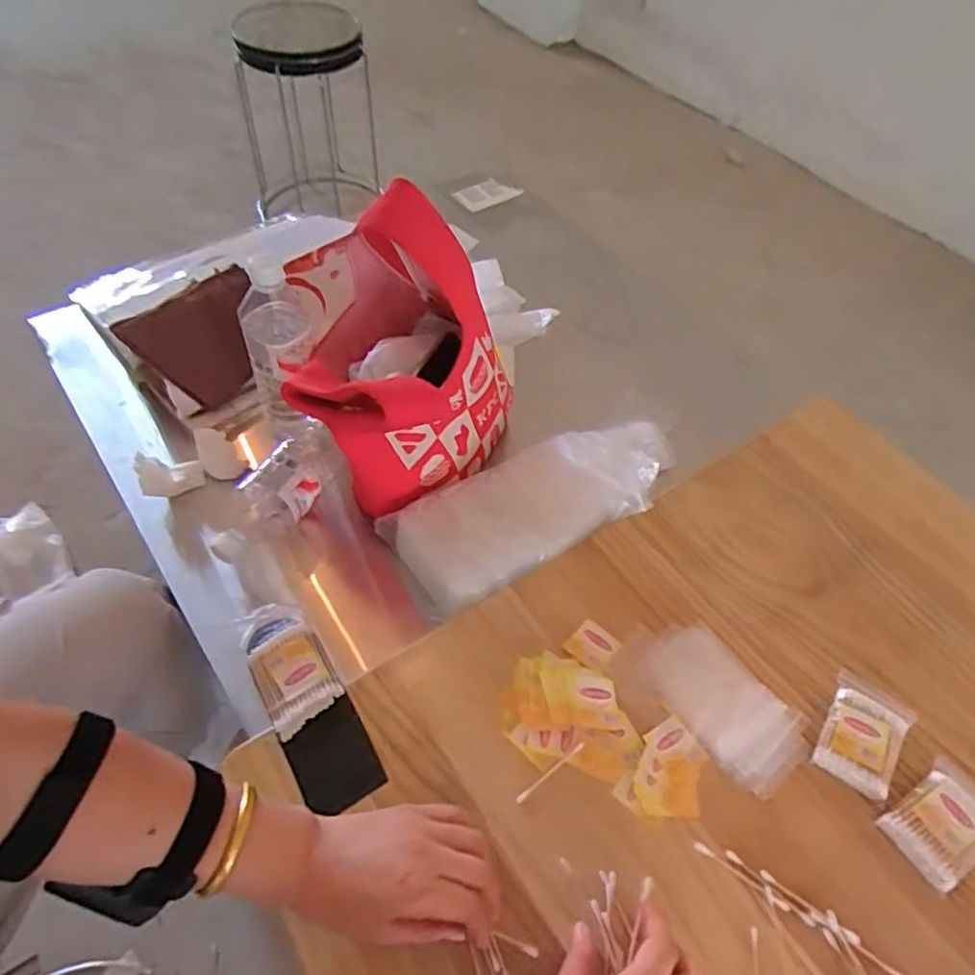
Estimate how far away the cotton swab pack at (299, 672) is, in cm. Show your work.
Endpoints: (259, 609), (313, 717)
True span ≈ 10.5 cm
Span in the image = √((313 − 259)² + (717 − 609)²) = 121 px
Focal length ≈ 660 px
Distance from the camera = focal length × true span / span in the image = 660 × 10.5 / 121 = 57.3 cm
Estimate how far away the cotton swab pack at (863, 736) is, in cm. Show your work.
Endpoints: (879, 692), (846, 784)
True span ≈ 8.2 cm
Span in the image = √((879 − 846)² + (784 − 692)²) = 98 px
Distance from the camera = focal length × true span / span in the image = 660 × 8.2 / 98 = 55.2 cm
